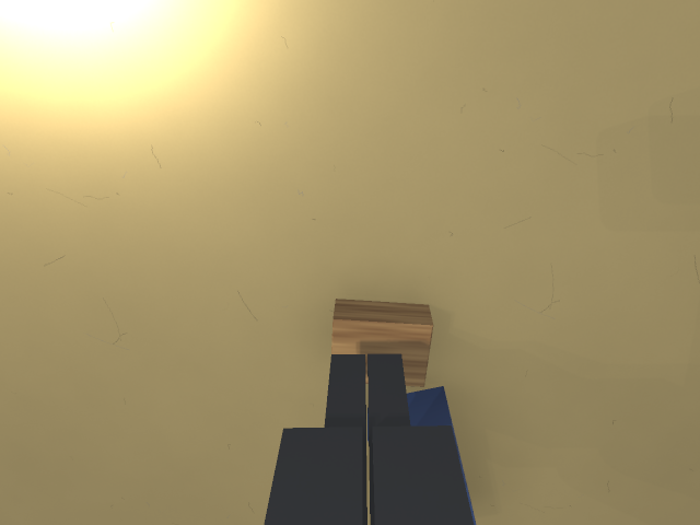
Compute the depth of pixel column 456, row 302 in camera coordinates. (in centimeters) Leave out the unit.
19.0
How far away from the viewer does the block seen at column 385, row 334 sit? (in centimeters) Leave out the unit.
17.7
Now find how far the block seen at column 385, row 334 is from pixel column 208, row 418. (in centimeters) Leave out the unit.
9.9
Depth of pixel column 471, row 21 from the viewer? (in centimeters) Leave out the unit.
14.8
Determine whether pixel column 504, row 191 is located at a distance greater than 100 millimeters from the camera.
yes
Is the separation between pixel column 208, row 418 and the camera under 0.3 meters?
yes
